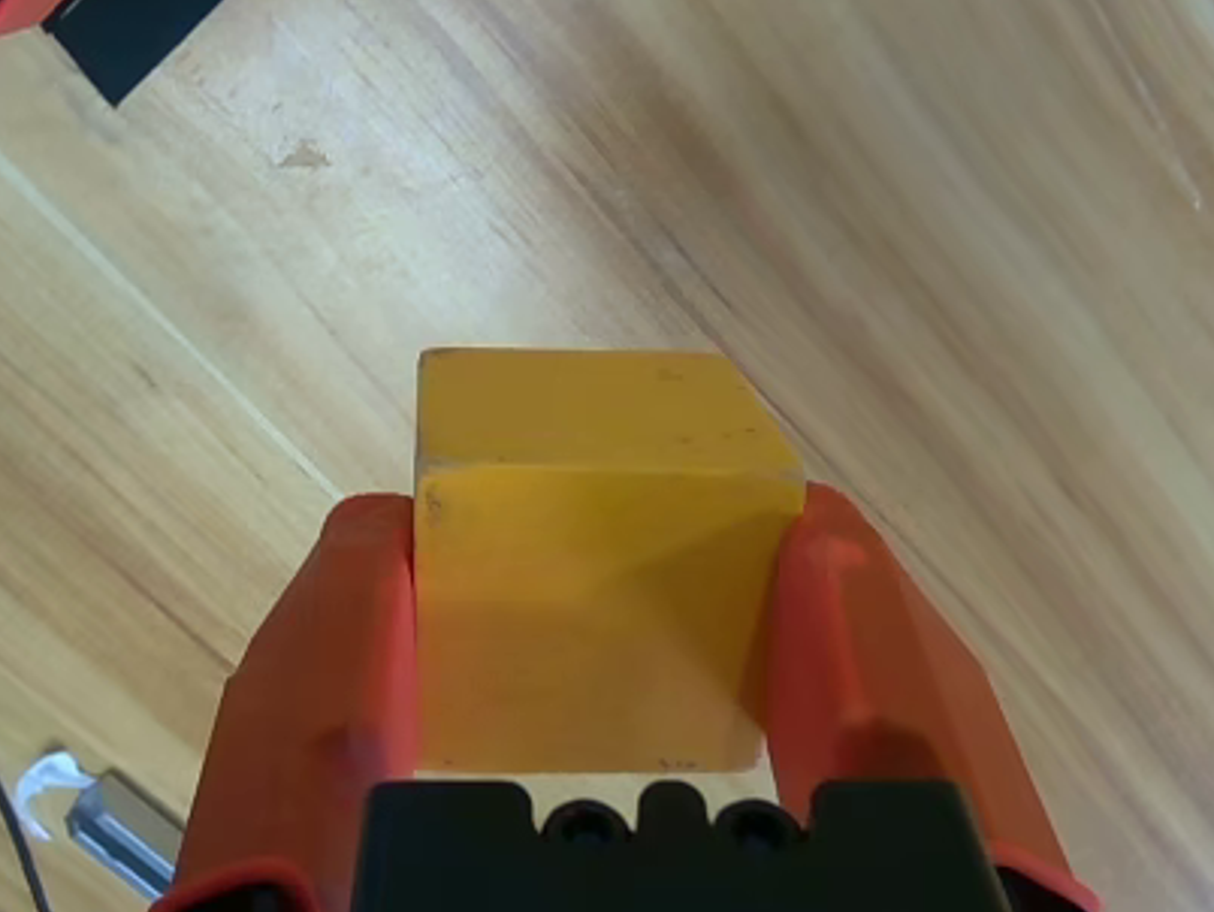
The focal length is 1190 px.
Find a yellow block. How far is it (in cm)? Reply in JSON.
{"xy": [608, 493], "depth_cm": 12.5}
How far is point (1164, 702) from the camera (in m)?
0.310
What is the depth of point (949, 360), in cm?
27.3
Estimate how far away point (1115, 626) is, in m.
0.301
